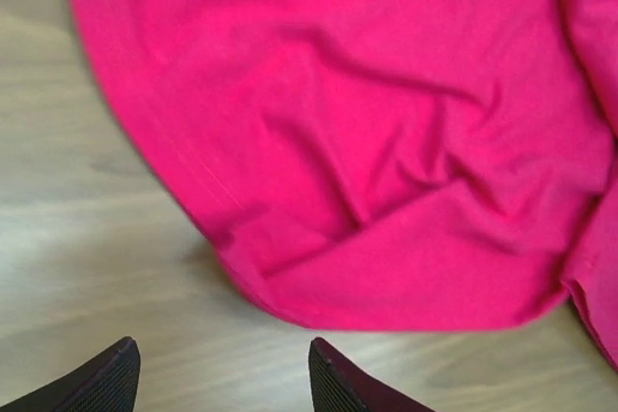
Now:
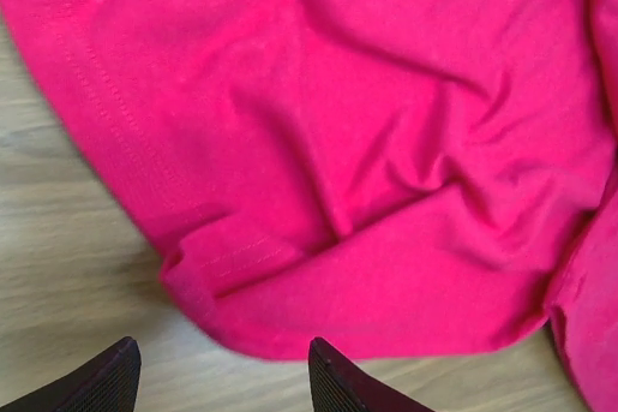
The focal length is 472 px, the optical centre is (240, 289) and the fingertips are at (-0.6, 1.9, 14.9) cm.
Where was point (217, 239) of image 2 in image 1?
[258, 230]
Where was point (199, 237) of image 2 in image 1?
[244, 229]
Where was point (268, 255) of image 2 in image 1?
[301, 241]
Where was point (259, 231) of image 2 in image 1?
[293, 222]
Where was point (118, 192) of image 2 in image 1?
[179, 197]
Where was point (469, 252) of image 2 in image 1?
[481, 235]
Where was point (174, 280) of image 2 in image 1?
[225, 264]
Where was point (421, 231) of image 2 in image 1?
[434, 218]
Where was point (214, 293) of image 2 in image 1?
[261, 274]
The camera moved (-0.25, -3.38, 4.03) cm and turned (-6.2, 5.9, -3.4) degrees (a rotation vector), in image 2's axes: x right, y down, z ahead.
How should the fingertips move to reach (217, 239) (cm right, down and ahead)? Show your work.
In image 1: (258, 230)
Lens distortion: small
Without the rotation = (258, 230) rotated by (6.2, -5.9, 3.4) degrees = (214, 177)
Disparity in y = 177 - 239 = -62 px
Pixels from centre = 177 - 289 = -112 px
Depth = (focal length * move down - pixels from centre * move ahead) / disparity = (472 * (-3.38) - (-112) * 4.03) / (-62) = (-1595.36 - (-451.36)) / (-62) = -1144 / (-62) = 18.5 cm
Right of the camera = (x - centre x) * depth / focal length = (217 - 240) * 18.5 / 472 = -0.9 cm
Down from the camera = (y - centre y) * depth / focal length = (239 - 289) * 18.5 / 472 = -2.0 cm
From the fingertips = (right, down, depth) - fingertips = (-0.9, -2.0, 18.5) - (-0.6, 1.9, 14.9) = (-0.3, -3.9, 3.6) cm
Would closing now pinch that exact spot? no
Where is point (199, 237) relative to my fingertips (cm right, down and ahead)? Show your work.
In image 1: (244, 229)
Lens distortion: small
Without the rotation = (244, 229) rotated by (6.2, -5.9, 3.4) degrees = (200, 175)
Disparity in y = 175 - 237 = -62 px
Pixels from centre = 175 - 289 = -114 px
Depth = (focal length * move down - pixels from centre * move ahead) / disparity = (472 * (-3.38) - (-114) * 4.03) / (-62) = (-1595.36 - (-459.42)) / (-62) = -1135.94 / (-62) = 18.3 cm
Right of the camera = (x - centre x) * depth / focal length = (199 - 240) * 18.3 / 472 = -1.6 cm
Down from the camera = (y - centre y) * depth / focal length = (237 - 289) * 18.3 / 472 = -2.0 cm
From the fingertips = (right, down, depth) - fingertips = (-1.6, -2.0, 18.3) - (-0.6, 1.9, 14.9) = (-1.0, -3.9, 3.4) cm
Would closing now pinch that exact spot? no
